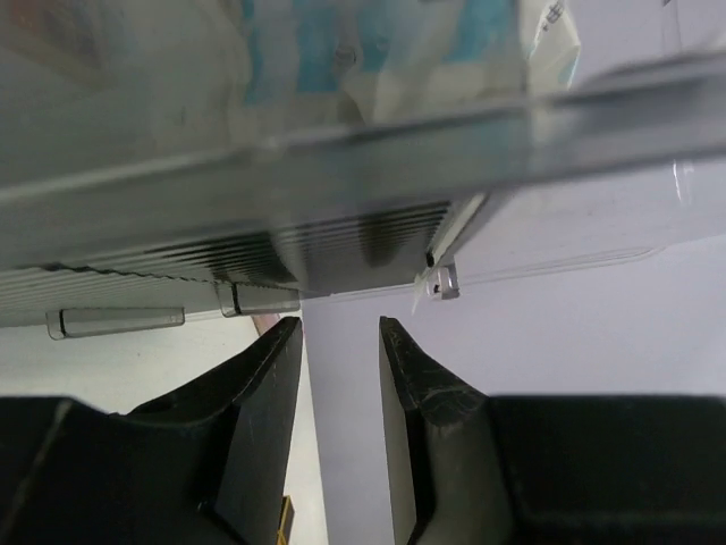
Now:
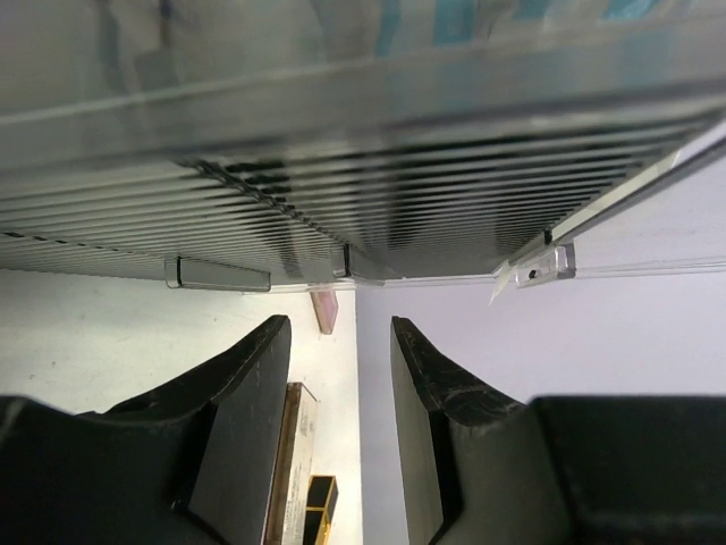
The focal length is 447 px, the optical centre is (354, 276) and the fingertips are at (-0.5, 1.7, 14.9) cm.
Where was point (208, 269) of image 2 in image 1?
[99, 316]
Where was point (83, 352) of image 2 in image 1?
out of view
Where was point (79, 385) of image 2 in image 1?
out of view
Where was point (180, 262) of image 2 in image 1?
[63, 315]
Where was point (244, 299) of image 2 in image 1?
[160, 333]
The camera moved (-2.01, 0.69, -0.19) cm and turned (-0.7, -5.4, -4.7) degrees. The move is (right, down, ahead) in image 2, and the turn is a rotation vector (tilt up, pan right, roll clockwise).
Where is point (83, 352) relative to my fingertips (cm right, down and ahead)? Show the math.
Match in image 1: out of view, so can't triangulate
Estimated depth ≈ 16.2 cm
Right of the camera ≈ -10.0 cm
Down from the camera ≈ 2.8 cm
Offset = (right, down, depth) - fingertips = (-10.0, 2.8, 16.2) - (-0.5, 1.7, 14.9) = (-9.5, 1.1, 1.3) cm
Is that point where the fingertips would close? no
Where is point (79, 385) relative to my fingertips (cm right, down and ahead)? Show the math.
Match in image 1: out of view, so can't triangulate
Estimated depth ≈ 16.0 cm
Right of the camera ≈ -10.0 cm
Down from the camera ≈ 3.9 cm
Offset = (right, down, depth) - fingertips = (-10.0, 3.9, 16.0) - (-0.5, 1.7, 14.9) = (-9.5, 2.2, 1.1) cm
Is that point where the fingertips would close? no
